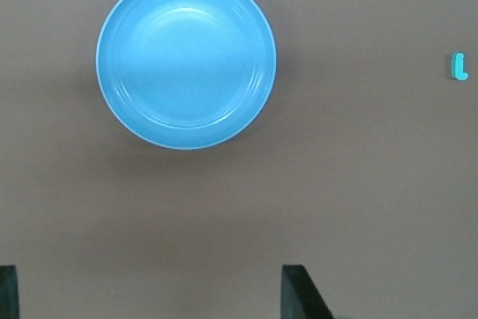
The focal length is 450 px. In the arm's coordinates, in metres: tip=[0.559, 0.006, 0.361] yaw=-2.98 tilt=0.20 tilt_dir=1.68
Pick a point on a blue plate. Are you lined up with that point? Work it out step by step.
Blue plate: at (187, 47)
Spot straight below the gripper: (172, 69)
Error right in the picture ≈ 0.018 m
Error up in the picture ≈ 0.023 m
Picture right, in the arm's axes = (cos(yaw), sin(yaw)) = (cos(-2.98), sin(-2.98)) = (-0.987, -0.161)
Picture up, in the arm's axes = (-sin(yaw), cos(yaw)) = (0.161, -0.987)
Move = error right * picture right + error up * picture up = 0.018 * (-0.987, -0.161) + 0.023 * (0.161, -0.987) = (-0.014, -0.026) m
Target = tip + move = (0.559, 0.006) + (-0.014, -0.026) = (0.545, -0.020) m
Length of the move = sqrt((-0.014)^2 + (-0.026)^2) = 0.030 m
Lined up (within 0.02 m)? 0.030 >= 0.02, so no
